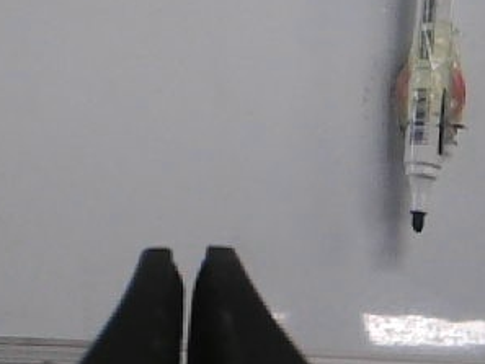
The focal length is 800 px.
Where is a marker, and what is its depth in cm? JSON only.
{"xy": [428, 88], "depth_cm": 33.4}
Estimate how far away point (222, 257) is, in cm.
10.7
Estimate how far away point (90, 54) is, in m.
0.358
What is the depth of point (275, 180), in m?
0.341
